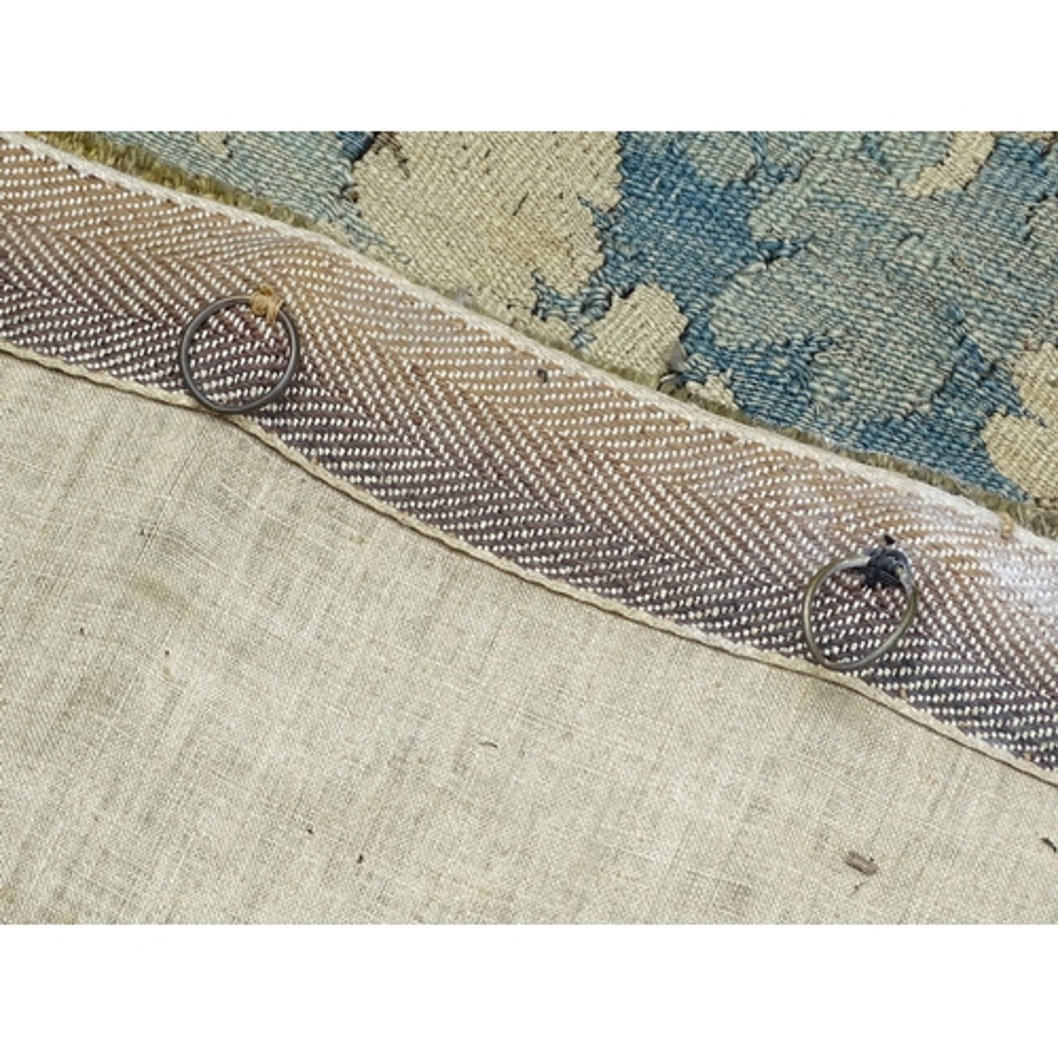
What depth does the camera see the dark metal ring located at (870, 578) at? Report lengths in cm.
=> 45.9 cm
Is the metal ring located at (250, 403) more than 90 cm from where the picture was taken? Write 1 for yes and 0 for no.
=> 0
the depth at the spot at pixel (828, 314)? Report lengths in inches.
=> 19.1 in
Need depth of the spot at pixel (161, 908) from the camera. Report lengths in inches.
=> 18.1 in
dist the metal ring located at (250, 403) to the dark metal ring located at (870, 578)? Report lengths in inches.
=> 5.1 in
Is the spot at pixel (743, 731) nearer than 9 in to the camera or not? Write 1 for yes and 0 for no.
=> 0
